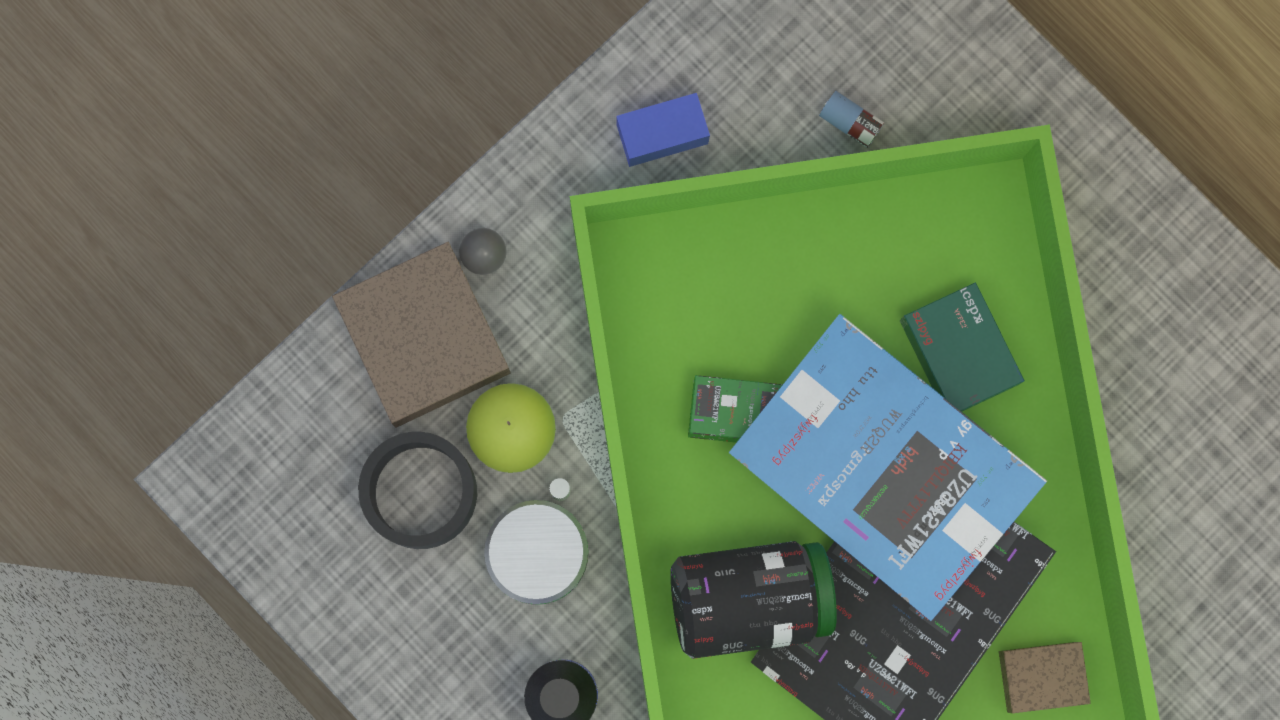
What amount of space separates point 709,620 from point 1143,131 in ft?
2.40

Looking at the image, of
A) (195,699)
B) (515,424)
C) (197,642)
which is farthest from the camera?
(197,642)

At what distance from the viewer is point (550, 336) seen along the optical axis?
1.78 m

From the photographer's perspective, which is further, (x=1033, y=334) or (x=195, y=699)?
(x=195, y=699)

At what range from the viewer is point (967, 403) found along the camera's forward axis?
5.720 ft

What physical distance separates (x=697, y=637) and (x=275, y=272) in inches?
41.22

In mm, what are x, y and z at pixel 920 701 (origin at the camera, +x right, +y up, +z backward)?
(224, -272, -1677)

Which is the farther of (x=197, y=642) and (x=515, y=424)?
(x=197, y=642)

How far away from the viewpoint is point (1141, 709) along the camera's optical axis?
1681 mm

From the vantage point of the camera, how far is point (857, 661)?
1.70 meters

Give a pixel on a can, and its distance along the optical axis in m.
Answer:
(536, 552), 1.721 m

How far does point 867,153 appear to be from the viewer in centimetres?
172.8

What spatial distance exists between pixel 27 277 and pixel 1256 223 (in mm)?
1410

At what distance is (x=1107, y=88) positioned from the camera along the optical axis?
2.03 metres

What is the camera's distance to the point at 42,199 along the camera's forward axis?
8.257 ft

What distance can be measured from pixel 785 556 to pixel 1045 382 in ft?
0.96

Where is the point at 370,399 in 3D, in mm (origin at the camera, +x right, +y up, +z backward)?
(-227, -33, -1771)

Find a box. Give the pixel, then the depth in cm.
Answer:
[1044, 677], 172.0 cm

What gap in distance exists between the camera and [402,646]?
5.723 ft
